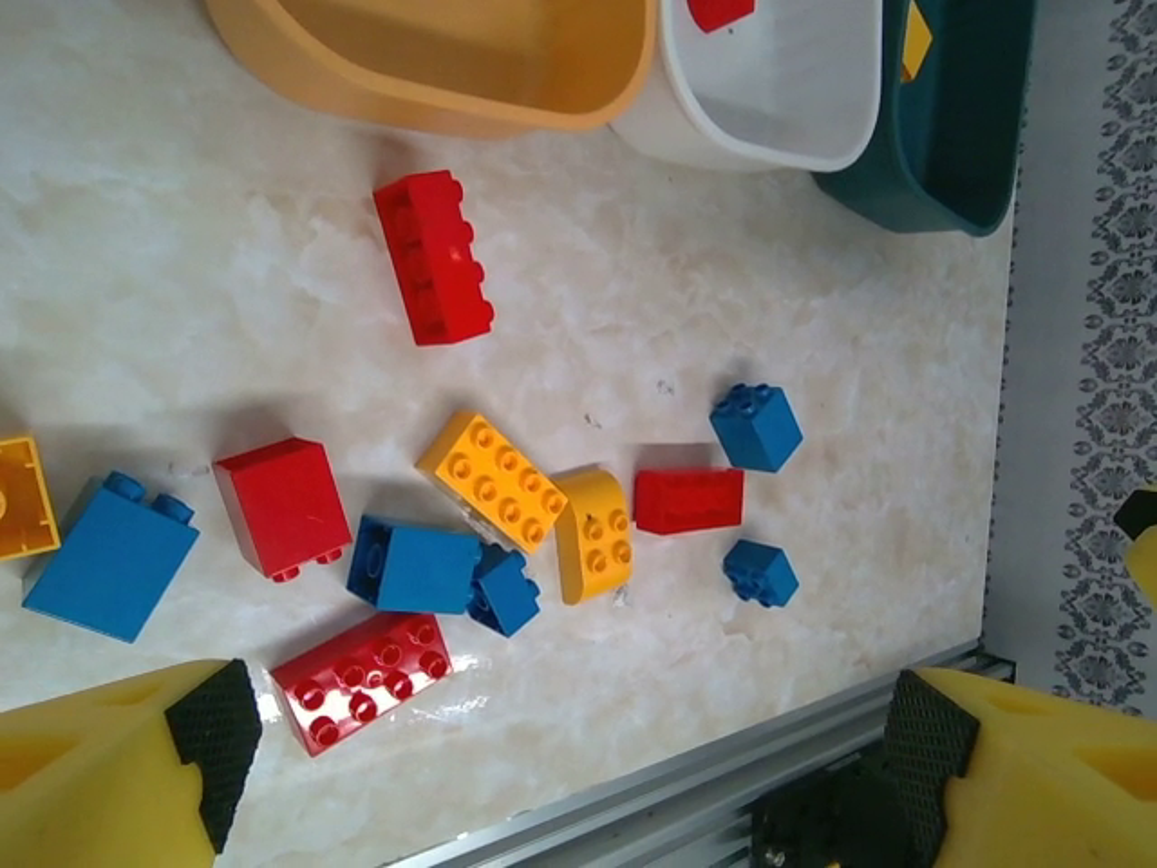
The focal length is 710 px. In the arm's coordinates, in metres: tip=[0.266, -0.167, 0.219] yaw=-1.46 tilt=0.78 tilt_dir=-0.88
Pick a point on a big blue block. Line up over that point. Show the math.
Big blue block: pixel (102, 583)
Going straight down, the gripper lands at: (207, 507)
Error right in the picture ≈ -0.036 m
Error up in the picture ≈ -0.016 m
Picture right, in the arm's axes = (cos(yaw), sin(yaw)) = (cos(-1.46), sin(-1.46)) = (0.111, -0.994)
Picture up, in the arm's axes = (-sin(yaw), cos(yaw)) = (0.994, 0.111)
Move = error right * picture right + error up * picture up = -0.036 * (0.111, -0.994) + (-0.016) * (0.994, 0.111) = (-0.020, 0.034) m
New position = tip + move = (0.266, -0.167) + (-0.020, 0.034) = (0.246, -0.133) m
Length of the move = sqrt((-0.020)^2 + 0.034^2) = 0.039 m
Lined up before moving (within 0.02 m)? 0.039 >= 0.02, so no
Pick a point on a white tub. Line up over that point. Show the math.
White tub: pixel (769, 91)
Going straight down, the gripper lands at: (207, 507)
Error right in the picture ≈ 0.301 m
Error up in the picture ≈ 0.218 m
Picture right, in the arm's axes = (cos(yaw), sin(yaw)) = (cos(-1.46), sin(-1.46)) = (0.111, -0.994)
Picture up, in the arm's axes = (-sin(yaw), cos(yaw)) = (0.994, 0.111)
Move = error right * picture right + error up * picture up = 0.301 * (0.111, -0.994) + 0.218 * (0.994, 0.111) = (0.250, -0.275) m
New position = tip + move = (0.266, -0.167) + (0.250, -0.275) = (0.516, -0.442) m
Length of the move = sqrt(0.250^2 + (-0.275)^2) = 0.372 m
Lined up before moving (within 0.02 m)? 0.372 >= 0.02, so no
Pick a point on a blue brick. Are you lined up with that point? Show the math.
Blue brick: pixel (756, 568)
Going straight down, the gripper lands at: (207, 507)
Error right in the picture ≈ 0.283 m
Error up in the picture ≈ -0.060 m
Picture right, in the arm's axes = (cos(yaw), sin(yaw)) = (cos(-1.46), sin(-1.46)) = (0.111, -0.994)
Picture up, in the arm's axes = (-sin(yaw), cos(yaw)) = (0.994, 0.111)
Move = error right * picture right + error up * picture up = 0.283 * (0.111, -0.994) + (-0.060) * (0.994, 0.111) = (-0.028, -0.288) m
New position = tip + move = (0.266, -0.167) + (-0.028, -0.288) = (0.238, -0.455) m
Length of the move = sqrt((-0.028)^2 + (-0.288)^2) = 0.289 m
Lined up (within 0.02 m)? 0.289 >= 0.02, so no
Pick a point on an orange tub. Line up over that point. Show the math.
Orange tub: pixel (456, 67)
Going straight down, the gripper lands at: (207, 507)
Error right in the picture ≈ 0.097 m
Error up in the picture ≈ 0.176 m
Picture right, in the arm's axes = (cos(yaw), sin(yaw)) = (cos(-1.46), sin(-1.46)) = (0.111, -0.994)
Picture up, in the arm's axes = (-sin(yaw), cos(yaw)) = (0.994, 0.111)
Move = error right * picture right + error up * picture up = 0.097 * (0.111, -0.994) + 0.176 * (0.994, 0.111) = (0.186, -0.077) m
New position = tip + move = (0.266, -0.167) + (0.186, -0.077) = (0.452, -0.244) m
Length of the move = sqrt(0.186^2 + (-0.077)^2) = 0.201 m
Lined up before moving (within 0.02 m)? 0.201 >= 0.02, so no
